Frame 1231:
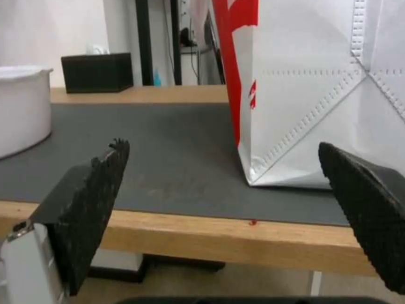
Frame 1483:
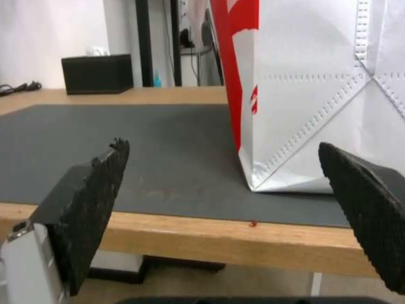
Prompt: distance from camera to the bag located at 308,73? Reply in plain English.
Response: 222 mm.

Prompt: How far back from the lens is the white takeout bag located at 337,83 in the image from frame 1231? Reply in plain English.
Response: Estimated at 221 mm.

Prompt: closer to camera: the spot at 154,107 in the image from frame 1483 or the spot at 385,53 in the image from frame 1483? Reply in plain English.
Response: The spot at 385,53 in the image from frame 1483, I think.

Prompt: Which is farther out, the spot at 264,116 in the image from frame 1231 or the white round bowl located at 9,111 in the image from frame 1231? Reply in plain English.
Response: The white round bowl located at 9,111 in the image from frame 1231 lies farther out.

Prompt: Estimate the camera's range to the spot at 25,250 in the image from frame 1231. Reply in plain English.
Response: I'd estimate 65 mm.

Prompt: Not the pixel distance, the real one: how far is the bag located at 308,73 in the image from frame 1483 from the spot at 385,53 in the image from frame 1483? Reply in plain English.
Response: 64 mm

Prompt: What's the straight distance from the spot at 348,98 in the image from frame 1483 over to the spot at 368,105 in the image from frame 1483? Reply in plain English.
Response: Just about 18 mm.

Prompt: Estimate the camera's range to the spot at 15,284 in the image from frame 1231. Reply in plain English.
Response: 60 mm from the camera.

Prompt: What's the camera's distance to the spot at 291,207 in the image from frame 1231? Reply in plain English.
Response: I'd say 244 mm.

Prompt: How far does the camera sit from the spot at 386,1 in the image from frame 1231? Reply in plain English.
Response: Estimated at 195 mm.

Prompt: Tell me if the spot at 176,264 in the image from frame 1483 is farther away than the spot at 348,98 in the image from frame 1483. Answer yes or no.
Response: yes

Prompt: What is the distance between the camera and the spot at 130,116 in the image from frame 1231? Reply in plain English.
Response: Looks like 547 mm.

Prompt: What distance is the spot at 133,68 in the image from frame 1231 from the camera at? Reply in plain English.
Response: The depth is 1100 mm.

